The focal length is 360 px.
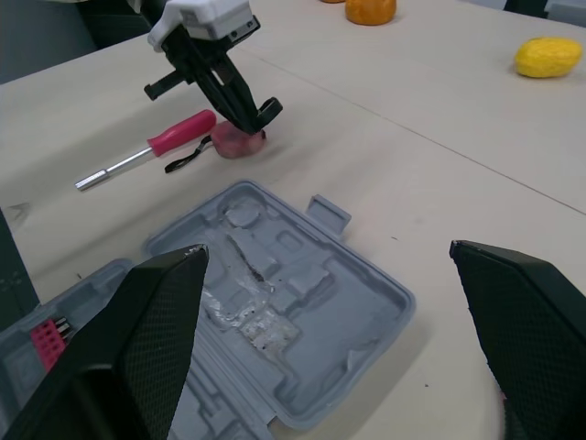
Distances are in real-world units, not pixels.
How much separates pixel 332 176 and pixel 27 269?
0.297 meters

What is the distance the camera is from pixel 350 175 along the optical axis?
14.41 inches

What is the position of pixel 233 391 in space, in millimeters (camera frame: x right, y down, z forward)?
(-37, 104, 217)

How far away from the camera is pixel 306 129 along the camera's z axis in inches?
16.82

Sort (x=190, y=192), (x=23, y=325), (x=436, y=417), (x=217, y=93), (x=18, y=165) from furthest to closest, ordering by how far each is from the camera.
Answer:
(x=18, y=165) → (x=190, y=192) → (x=217, y=93) → (x=23, y=325) → (x=436, y=417)

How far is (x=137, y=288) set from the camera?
7.0 centimetres

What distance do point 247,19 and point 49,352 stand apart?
0.279m

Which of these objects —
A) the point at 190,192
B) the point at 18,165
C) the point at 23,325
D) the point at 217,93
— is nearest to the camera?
the point at 23,325

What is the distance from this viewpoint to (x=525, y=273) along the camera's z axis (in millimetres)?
70

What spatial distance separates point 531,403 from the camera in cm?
6.8

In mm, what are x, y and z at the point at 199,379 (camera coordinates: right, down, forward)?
(-60, 100, 226)

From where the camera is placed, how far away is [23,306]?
0.288 meters

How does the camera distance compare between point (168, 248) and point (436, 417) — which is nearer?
point (436, 417)

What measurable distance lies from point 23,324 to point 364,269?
25.3 cm

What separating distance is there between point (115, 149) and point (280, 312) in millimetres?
311

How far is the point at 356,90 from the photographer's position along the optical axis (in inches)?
18.85

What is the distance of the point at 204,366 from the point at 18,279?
0.205m

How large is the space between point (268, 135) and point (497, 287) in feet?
1.230

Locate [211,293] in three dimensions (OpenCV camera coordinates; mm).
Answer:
(-65, 56, 278)

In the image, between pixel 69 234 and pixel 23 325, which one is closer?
pixel 23 325

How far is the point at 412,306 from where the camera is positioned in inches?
9.55

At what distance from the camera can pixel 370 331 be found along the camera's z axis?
0.246 metres

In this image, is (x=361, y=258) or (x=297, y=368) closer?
(x=297, y=368)
